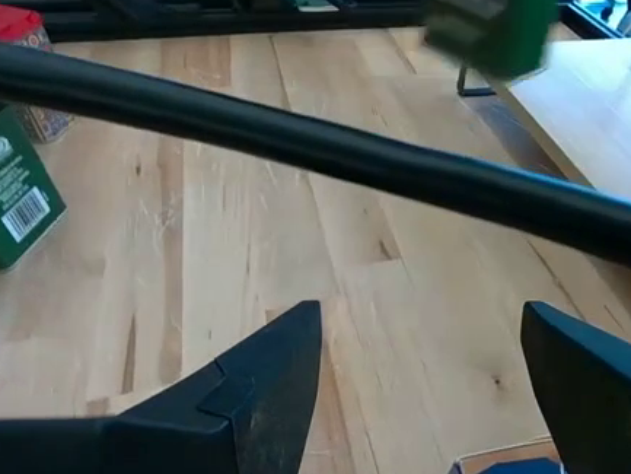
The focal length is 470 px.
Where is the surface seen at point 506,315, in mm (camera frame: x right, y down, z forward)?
(110, 46, 259)

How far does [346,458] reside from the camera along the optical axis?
211 mm

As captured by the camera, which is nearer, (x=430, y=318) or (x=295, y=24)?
(x=430, y=318)

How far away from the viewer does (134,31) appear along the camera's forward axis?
50.7 centimetres

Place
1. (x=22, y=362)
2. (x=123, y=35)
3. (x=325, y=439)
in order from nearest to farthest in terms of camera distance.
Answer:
(x=325, y=439) → (x=22, y=362) → (x=123, y=35)

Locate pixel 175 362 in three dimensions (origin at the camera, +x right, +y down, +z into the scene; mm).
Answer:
(-70, 64, 250)

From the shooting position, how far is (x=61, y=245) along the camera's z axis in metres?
0.31

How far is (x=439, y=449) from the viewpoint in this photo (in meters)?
0.21

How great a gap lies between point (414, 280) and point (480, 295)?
0.131ft

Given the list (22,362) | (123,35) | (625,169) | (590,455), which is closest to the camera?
(590,455)

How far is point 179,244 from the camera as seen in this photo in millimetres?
307

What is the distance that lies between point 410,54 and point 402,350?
35.6 cm

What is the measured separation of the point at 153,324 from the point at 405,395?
0.14m

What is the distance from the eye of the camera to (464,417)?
8.67 inches

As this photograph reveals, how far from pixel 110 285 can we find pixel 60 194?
9.6 centimetres

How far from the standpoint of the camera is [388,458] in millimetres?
209

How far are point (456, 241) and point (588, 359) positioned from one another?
0.771 ft

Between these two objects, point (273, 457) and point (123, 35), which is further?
point (123, 35)

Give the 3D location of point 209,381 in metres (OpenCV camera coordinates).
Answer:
(-0.015, 0.021, 0.069)

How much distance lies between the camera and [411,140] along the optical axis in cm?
38.2

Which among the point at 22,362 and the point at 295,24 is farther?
the point at 295,24

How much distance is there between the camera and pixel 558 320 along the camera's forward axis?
86 millimetres

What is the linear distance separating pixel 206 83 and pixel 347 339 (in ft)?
0.97
